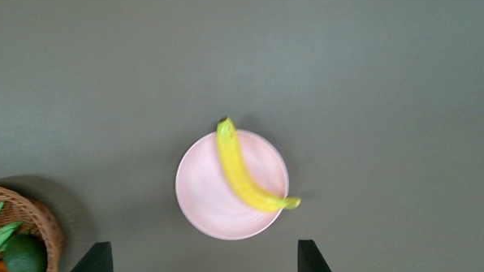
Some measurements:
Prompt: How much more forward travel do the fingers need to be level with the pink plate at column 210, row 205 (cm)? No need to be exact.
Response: Measured along the approach axis, the fingertips are short of the pink plate by 41 cm.

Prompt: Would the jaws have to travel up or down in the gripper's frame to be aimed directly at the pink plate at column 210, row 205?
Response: For pointing at the pink plate at column 210, row 205, the required vertical shift in the gripper frame is down.

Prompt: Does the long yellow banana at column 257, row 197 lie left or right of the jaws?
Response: From the hand's current position, the long yellow banana is to the right.

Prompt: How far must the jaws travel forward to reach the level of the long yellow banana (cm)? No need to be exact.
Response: The forward distance from the fingertips along the tool axis to the long yellow banana is 38 cm.

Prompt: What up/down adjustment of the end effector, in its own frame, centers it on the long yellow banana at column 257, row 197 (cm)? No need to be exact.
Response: The gripper's vertical error to the long yellow banana at column 257, row 197, expressed in its own frame, is 10 cm down.

